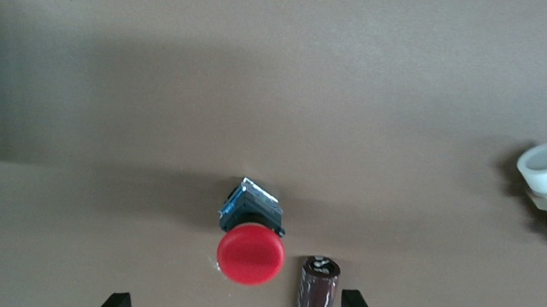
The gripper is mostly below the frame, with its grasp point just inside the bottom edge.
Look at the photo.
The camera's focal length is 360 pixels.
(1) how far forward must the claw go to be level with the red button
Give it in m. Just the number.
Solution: 0.032
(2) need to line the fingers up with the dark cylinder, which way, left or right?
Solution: right
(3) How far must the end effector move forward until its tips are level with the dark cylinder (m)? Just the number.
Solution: 0.098
